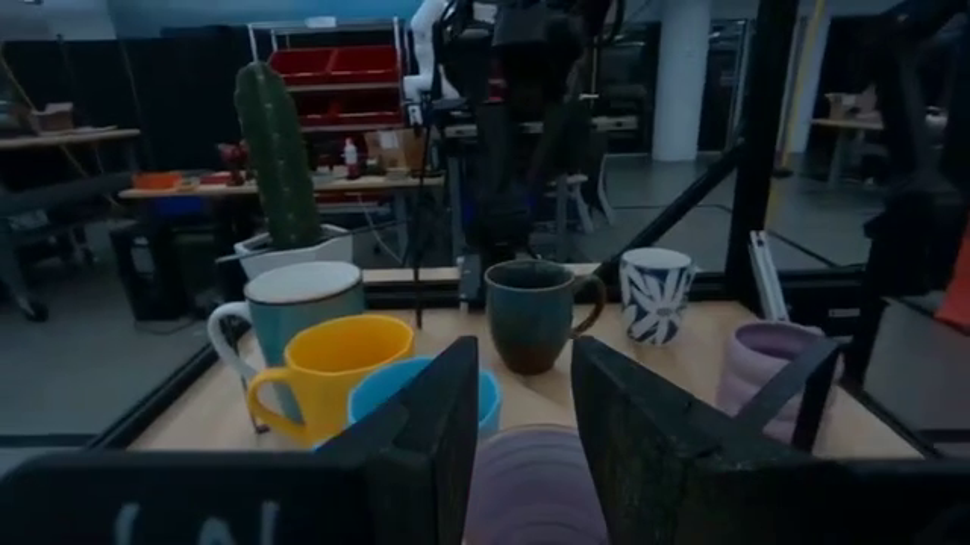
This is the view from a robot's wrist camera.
Tell me the along-axis distance from the gripper's tips to the dark brown mug at column 528, row 315.
(A) 18 cm
(B) 53 cm
(C) 26 cm
(D) 37 cm
Answer: D
